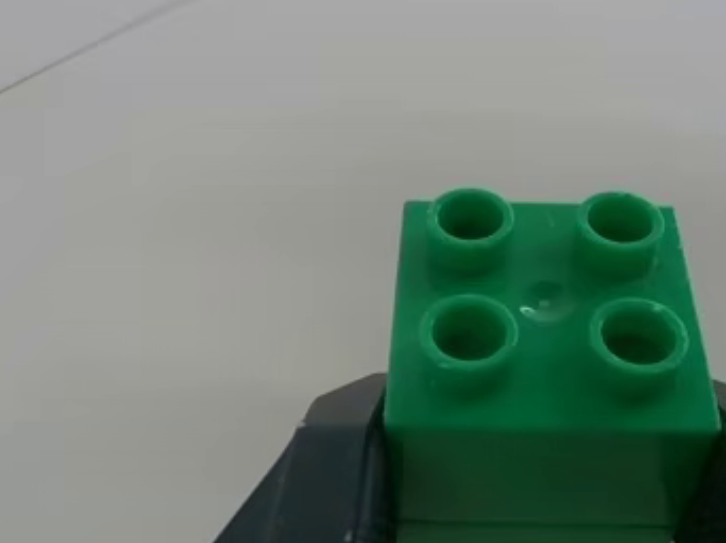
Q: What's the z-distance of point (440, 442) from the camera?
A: About 7.9 cm
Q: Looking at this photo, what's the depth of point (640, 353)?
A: About 8.3 cm
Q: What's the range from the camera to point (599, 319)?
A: About 8.0 cm
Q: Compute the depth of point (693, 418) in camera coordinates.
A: About 7.4 cm
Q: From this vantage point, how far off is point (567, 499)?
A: About 8.3 cm
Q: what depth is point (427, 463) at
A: About 8.2 cm
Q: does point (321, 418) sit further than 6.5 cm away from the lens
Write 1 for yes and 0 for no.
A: 1
